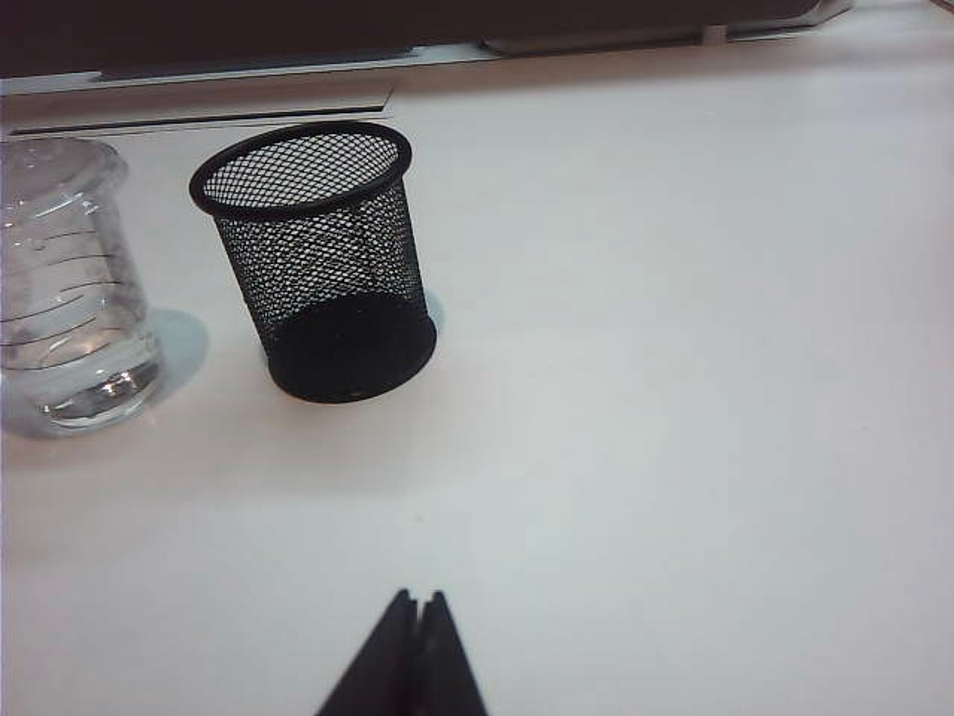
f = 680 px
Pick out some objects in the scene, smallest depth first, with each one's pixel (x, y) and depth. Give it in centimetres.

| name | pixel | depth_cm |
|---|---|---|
| black mesh pen holder | [313, 221] | 26.4 |
| clear glass jar | [78, 346] | 28.8 |

